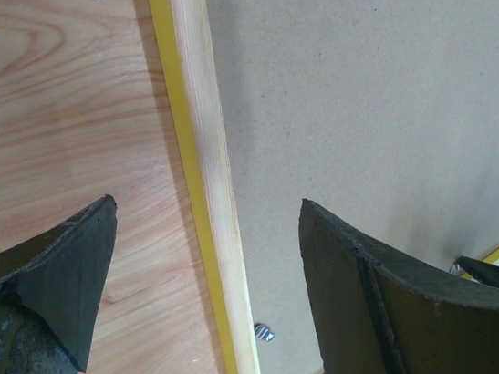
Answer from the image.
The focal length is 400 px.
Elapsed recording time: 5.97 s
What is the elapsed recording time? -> 5.97 s
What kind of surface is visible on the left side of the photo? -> The left side shows a light brown surface with a wood-grain pattern.
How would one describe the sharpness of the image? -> Somewhat soft and grainy
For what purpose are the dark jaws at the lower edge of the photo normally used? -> They are normally used to grip and hold objects.
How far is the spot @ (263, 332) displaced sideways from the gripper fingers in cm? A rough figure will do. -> Right by 4 cm.
